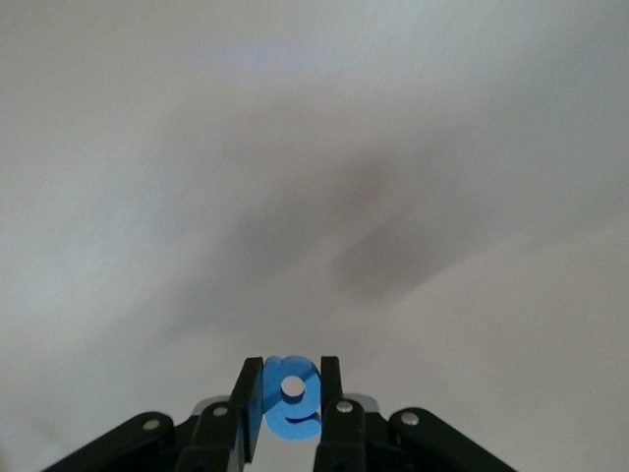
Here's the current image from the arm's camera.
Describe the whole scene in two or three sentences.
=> A black two-fingered gripper at the bottom of the view holds a blue piece with a rounded, letter-like shape. Behind it is a plain, pale greyish surface with soft, blurry shadows across it.
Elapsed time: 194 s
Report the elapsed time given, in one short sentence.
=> The elapsed time is 194 s.
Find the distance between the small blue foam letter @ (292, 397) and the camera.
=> About 152 millimetres from the camera.
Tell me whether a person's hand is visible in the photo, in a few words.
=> No, no hand is visible.
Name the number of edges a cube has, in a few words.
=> Twelve edges.
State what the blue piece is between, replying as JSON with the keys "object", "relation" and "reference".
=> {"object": "blue piece", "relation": "between", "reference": "black gripper fingers"}
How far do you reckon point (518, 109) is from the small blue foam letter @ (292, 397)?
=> About 156 millimetres apart.
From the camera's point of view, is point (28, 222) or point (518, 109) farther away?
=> point (28, 222)
